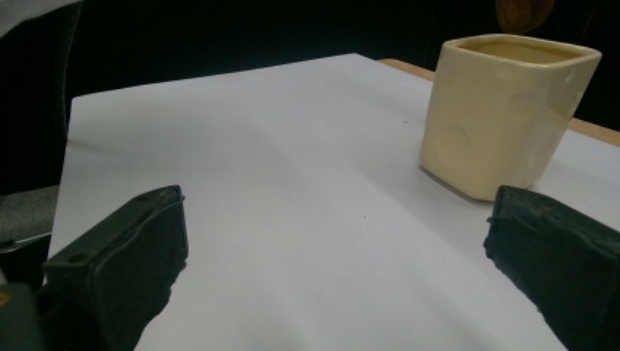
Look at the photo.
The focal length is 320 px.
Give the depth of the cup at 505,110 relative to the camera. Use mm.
205
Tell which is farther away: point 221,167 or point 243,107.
point 243,107
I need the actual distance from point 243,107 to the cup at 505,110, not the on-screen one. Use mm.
305
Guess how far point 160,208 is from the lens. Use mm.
76
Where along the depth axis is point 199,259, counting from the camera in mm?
208
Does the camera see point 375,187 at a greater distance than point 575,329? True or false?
True.
